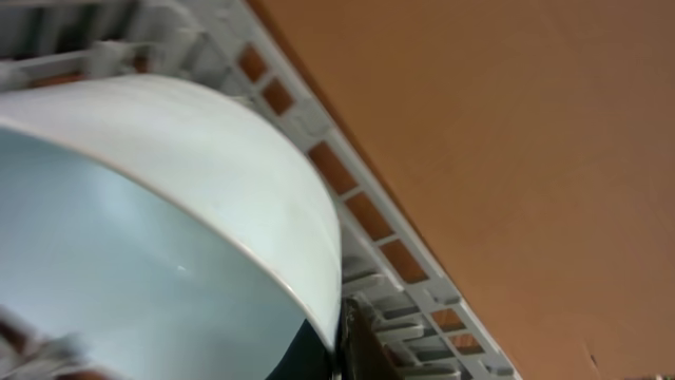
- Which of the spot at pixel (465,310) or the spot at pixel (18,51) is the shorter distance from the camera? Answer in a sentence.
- In the comparison between the spot at pixel (465,310) and the spot at pixel (18,51), the closer to the camera is the spot at pixel (18,51).
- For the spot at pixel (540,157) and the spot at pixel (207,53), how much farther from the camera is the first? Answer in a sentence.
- Along the depth axis, the spot at pixel (540,157) lies beyond the spot at pixel (207,53) by 10.0 cm.
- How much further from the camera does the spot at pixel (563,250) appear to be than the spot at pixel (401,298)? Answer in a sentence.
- Compared with the spot at pixel (401,298), the spot at pixel (563,250) is farther from the lens by 9.1 cm.
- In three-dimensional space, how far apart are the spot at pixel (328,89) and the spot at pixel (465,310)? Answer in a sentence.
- The real-world distance between the spot at pixel (328,89) and the spot at pixel (465,310) is approximately 29.9 cm.
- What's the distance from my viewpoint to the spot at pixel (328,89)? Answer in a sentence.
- In this image, the depth of the spot at pixel (328,89) is roughly 43.8 cm.
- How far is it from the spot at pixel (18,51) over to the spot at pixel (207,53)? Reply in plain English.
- Straight-line distance, the spot at pixel (18,51) to the spot at pixel (207,53): 11.9 cm.
